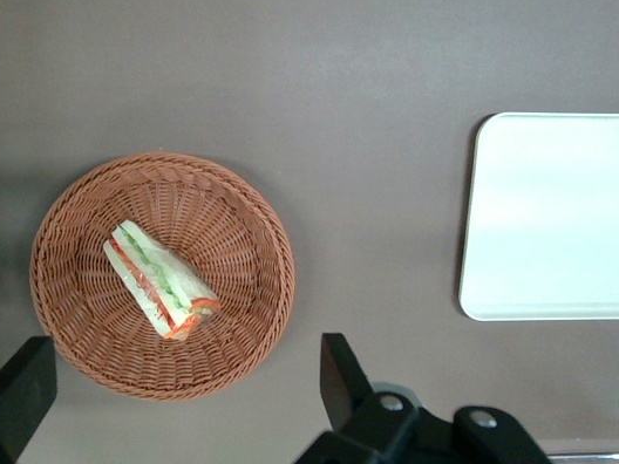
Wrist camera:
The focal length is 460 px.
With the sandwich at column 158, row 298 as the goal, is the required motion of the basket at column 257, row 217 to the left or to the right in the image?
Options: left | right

left

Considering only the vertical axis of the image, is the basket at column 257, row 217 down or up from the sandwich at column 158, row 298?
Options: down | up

up

